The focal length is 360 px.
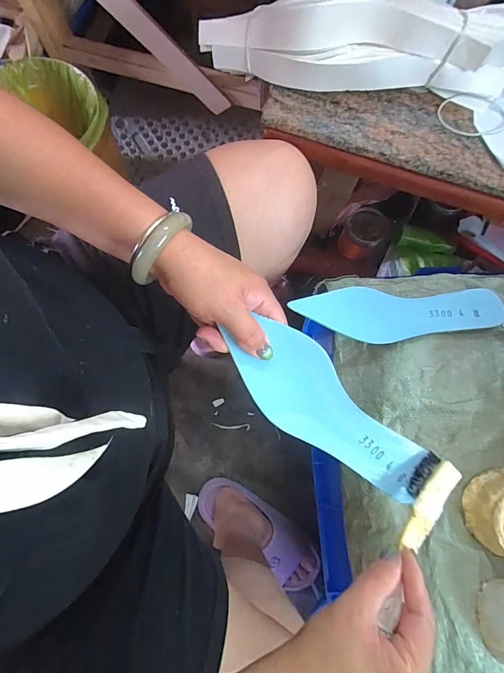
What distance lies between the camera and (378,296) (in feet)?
1.551

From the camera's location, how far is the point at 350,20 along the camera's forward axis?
374 millimetres

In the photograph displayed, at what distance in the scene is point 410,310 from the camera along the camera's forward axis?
18.30 inches

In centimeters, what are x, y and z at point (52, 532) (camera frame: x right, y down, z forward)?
(-11.8, 11.6, 21.2)

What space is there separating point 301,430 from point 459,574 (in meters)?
0.245

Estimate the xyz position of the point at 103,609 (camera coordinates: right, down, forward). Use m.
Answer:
(-0.139, 0.253, 0.341)

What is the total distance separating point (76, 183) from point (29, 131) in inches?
2.18

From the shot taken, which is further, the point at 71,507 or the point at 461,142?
the point at 461,142

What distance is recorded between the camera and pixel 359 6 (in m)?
0.368

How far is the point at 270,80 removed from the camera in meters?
0.432

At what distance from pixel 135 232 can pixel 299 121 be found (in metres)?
0.288

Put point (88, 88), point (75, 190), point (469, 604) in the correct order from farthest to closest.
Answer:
point (88, 88)
point (469, 604)
point (75, 190)

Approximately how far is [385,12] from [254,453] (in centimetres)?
76.4

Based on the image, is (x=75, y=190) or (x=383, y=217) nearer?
(x=75, y=190)

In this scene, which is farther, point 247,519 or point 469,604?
point 247,519

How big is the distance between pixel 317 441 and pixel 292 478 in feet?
1.671

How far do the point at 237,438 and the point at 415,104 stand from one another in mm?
686

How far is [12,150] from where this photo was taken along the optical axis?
0.840 ft

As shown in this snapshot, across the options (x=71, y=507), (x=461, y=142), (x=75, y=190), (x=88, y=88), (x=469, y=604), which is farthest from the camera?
(x=88, y=88)

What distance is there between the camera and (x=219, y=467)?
80.7 centimetres

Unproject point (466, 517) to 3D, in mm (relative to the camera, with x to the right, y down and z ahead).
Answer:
(234, 197, 417)

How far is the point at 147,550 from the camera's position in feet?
1.208

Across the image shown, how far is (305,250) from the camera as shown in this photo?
2.678 ft
